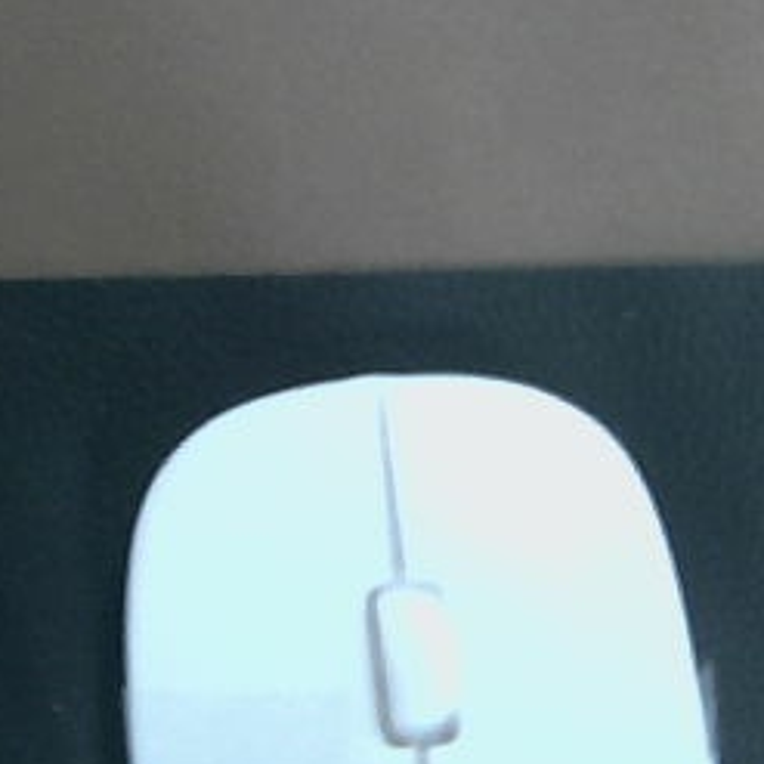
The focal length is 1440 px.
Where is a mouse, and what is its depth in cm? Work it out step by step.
Position in the image: (425, 753)
Edges: (128, 756), (700, 699)
Apparent span = sqrt((700 - 128)^2 + (756 - 699)^2) = 575 px
Actual span: about 6.2 cm
Distance = focal length * actual span / apparent span = 1440 * 6.2 / 575 = 15.5 cm
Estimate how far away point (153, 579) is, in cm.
15.4
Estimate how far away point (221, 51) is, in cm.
15.6
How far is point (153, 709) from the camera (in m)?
0.153
